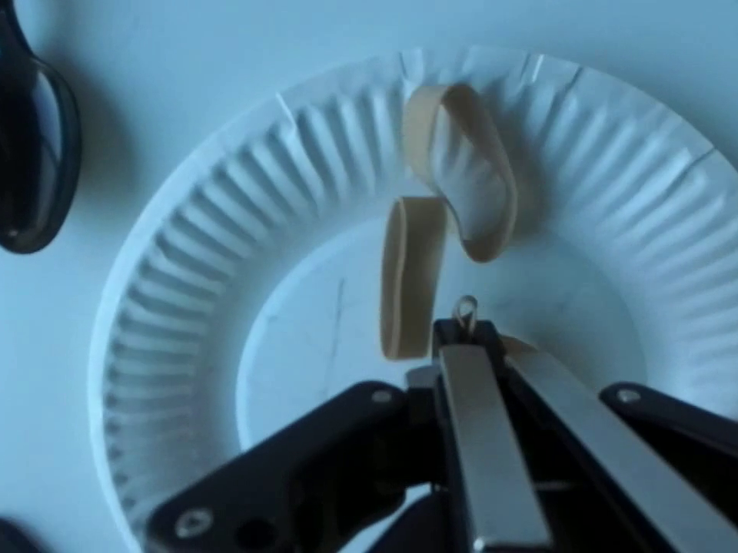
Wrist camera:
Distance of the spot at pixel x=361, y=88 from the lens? Its depth is about 156 mm.
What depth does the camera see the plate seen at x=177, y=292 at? Maybe 178 mm.
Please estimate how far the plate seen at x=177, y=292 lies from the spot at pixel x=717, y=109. I'd say 175 mm.
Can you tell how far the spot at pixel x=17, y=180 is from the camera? Roughly 162 mm from the viewpoint.
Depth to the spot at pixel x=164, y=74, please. Depth: 167 mm.
